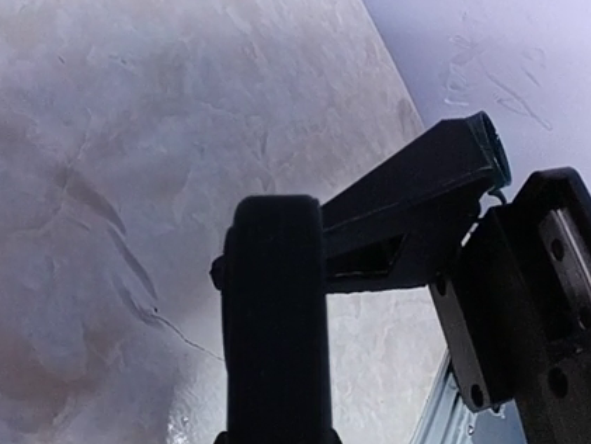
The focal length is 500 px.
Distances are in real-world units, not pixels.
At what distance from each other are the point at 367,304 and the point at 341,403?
0.271 ft

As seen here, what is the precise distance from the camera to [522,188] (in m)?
0.13

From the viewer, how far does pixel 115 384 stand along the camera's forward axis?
17.6 centimetres

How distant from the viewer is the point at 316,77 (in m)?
0.40

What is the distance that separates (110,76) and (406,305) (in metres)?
0.29

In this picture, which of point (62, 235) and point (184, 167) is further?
point (184, 167)

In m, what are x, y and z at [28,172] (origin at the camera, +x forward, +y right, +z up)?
(0.171, -0.102, 0.019)

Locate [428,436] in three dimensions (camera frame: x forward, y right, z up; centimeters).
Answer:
(37.2, 11.0, -17.5)

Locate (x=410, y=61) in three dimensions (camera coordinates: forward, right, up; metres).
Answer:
(0.658, 0.163, 0.223)

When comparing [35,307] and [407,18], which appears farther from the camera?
[407,18]

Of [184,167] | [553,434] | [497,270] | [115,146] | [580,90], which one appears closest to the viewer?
[553,434]

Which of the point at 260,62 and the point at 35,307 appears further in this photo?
the point at 260,62

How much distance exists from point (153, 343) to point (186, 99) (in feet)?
0.44

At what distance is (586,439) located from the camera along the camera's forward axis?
89 millimetres

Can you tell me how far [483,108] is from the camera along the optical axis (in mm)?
643

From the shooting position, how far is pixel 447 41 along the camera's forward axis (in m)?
0.63

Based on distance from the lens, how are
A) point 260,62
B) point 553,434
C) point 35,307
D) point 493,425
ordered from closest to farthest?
point 553,434 → point 35,307 → point 260,62 → point 493,425

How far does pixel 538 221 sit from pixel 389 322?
25.7cm

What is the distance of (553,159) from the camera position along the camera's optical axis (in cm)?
62.8

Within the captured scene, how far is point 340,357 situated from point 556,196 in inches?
8.23

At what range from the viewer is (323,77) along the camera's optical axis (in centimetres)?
40.8

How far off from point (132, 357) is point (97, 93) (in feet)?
0.39

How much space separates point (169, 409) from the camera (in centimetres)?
19.2
